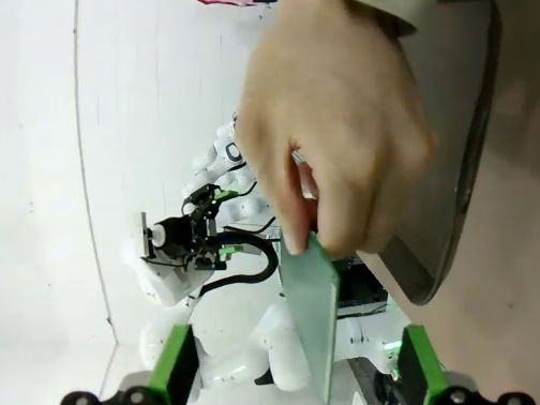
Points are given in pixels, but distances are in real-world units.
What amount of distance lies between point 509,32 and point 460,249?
0.327 m

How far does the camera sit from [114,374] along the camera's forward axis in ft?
9.765

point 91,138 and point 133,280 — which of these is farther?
point 133,280

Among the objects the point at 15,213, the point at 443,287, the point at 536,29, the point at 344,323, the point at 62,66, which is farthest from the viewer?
the point at 15,213

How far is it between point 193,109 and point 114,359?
2355 millimetres

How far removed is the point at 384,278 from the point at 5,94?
3.165 m

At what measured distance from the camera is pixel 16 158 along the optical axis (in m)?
2.702

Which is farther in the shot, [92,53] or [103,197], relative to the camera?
[103,197]

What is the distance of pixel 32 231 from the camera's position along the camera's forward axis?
291.2cm

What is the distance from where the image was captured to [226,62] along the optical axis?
2.816 meters

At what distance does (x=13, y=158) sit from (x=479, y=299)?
3.350 meters

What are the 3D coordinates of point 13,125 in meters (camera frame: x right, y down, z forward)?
(-2.117, -0.658, 2.621)

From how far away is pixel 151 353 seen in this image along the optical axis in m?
0.872

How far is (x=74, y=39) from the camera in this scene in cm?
252.7

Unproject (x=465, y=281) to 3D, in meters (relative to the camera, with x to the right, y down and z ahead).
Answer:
(0.296, 0.117, 0.518)

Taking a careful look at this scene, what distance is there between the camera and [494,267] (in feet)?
1.471

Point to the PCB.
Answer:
(313, 316)

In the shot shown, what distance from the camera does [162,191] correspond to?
3.023 meters
